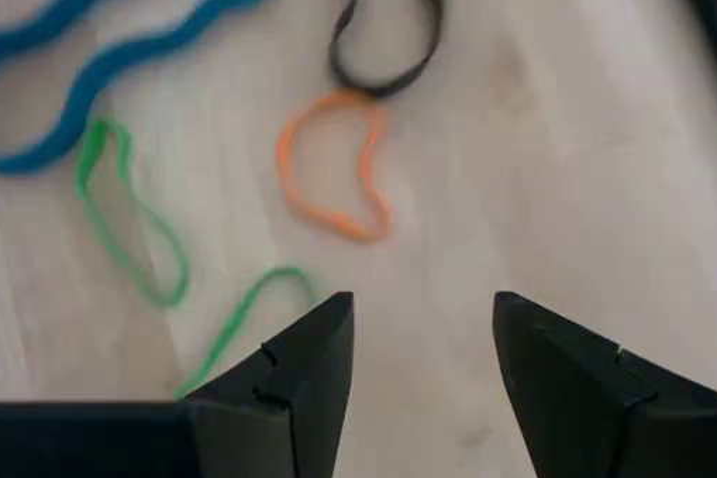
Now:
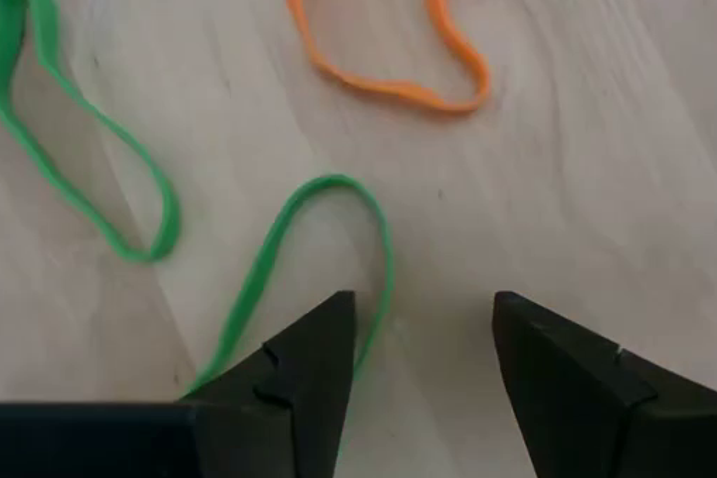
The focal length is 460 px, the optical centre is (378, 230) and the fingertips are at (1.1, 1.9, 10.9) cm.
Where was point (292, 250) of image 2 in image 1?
[257, 311]
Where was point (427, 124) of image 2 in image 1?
[350, 243]
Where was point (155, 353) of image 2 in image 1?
[156, 368]
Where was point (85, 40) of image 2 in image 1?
[140, 157]
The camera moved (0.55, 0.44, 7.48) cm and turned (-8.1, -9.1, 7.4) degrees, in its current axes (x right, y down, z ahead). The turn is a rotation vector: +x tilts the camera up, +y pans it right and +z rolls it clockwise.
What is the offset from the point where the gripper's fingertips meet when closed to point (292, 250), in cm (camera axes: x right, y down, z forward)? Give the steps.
Match in image 1: (257, 311)
Lens distortion: small
With the camera's turn undone = (257, 311) rotated by (8.1, 9.1, -7.4) degrees = (341, 254)
Shift in x = 341 − 292 = 49 px
Pixels from centre = 341 − 378 = -37 px
Depth = (focal length × move right − pixels from centre × move ahead) ÷ shift = (460 × 0.55 − (-37) × 7.48) ÷ 49 = (253 − (-276.76)) ÷ 49 = 529.76 ÷ 49 = 10.8 cm
Right of the camera = (x − centre x) × depth ÷ focal length = (292 − 378) × 10.8 ÷ 460 = -2.0 cm
Down from the camera = (y − centre y) × depth ÷ focal length = (250 − 230) × 10.8 ÷ 460 = 0.5 cm
From the fingertips = (right, down, depth) − fingertips = (-2.0, 0.5, 10.8) − (1.1, 1.9, 10.9) = (-3.1, -1.4, -0.1) cm
If I closed now, would that point be between the fingertips? maybe
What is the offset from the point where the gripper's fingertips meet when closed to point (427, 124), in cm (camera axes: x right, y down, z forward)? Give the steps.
Match in image 1: (350, 243)
Lens distortion: small
With the camera's turn undone = (350, 243) rotated by (8.1, 9.1, -7.4) degrees = (421, 177)
Shift in y = 177 − 124 = 53 px
Pixels from centre = 177 − 230 = -53 px
Depth = (focal length × move down − pixels from centre × move ahead) ÷ shift = (460 × 0.44 − (-53) × 7.48) ÷ 53 = (202.4 − (-396.44)) ÷ 53 = 598.84 ÷ 53 = 11.3 cm
Right of the camera = (x − centre x) × depth ÷ focal length = (427 − 378) × 11.3 ÷ 460 = 1.2 cm
Down from the camera = (y − centre y) × depth ÷ focal length = (124 − 230) × 11.3 ÷ 460 = -2.6 cm
From the fingertips = (right, down, depth) − fingertips = (1.2, -2.6, 11.3) − (1.1, 1.9, 10.9) = (0.1, -4.5, 0.4) cm
If I closed now, would that point be between the fingertips? no
